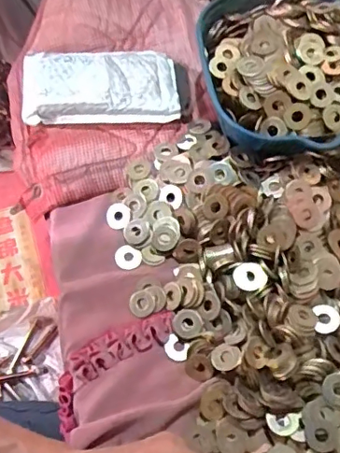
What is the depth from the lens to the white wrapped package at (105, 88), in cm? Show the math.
Edges: (22, 89), (187, 87)
Actual span across the view: about 17.9 cm
Span in the image = sqrt((187 - 22)^2 + (89 - 87)^2) = 165 px
Focal length: about 530 px
Distance from the camera = focal length * actual span / span in the image = 530 * 17.9 / 165 = 57.5 cm
